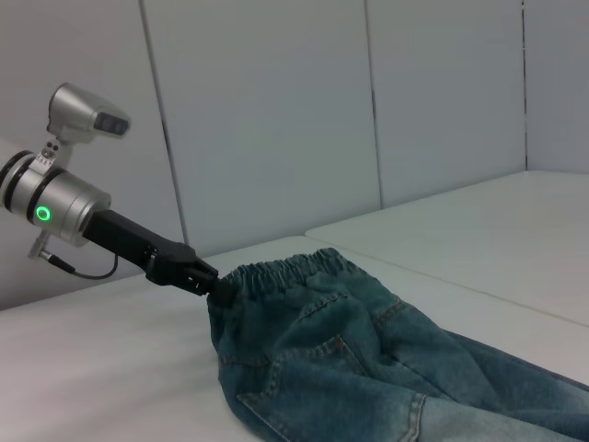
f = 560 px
Between point (x=257, y=371) and the waistband at (x=286, y=271), how far is it?
(A) 2.0 inches
(B) 4.3 inches

B

Could you tell me how far apart point (x=551, y=185) and point (x=185, y=104) really are?
(A) 14.7 inches
(B) 27.7 inches
(C) 52.3 inches
(D) 98.7 inches

B

Of the waistband at (x=286, y=271) and point (x=185, y=104), which sits deeper in the scene?
(A) point (x=185, y=104)
(B) the waistband at (x=286, y=271)

A

Distance between point (x=499, y=340) and point (x=360, y=409) please
(A) 3.1 inches
(B) 1.4 inches
(C) 14.5 inches
(D) 6.7 inches

D

Which is further off, point (x=257, y=371) or point (x=479, y=257)?
(A) point (x=479, y=257)
(B) point (x=257, y=371)

A

Which is at less depth: point (x=499, y=340) or point (x=551, y=185)?
(A) point (x=551, y=185)
(B) point (x=499, y=340)

B

Nearer to camera: point (x=416, y=161), or point (x=360, y=409)?
(A) point (x=360, y=409)
(B) point (x=416, y=161)

A

How distant is point (x=479, y=257) from point (x=416, y=161)?
(A) 28.0 inches
(B) 51.3 inches
(C) 93.8 inches
(D) 15.3 inches

D

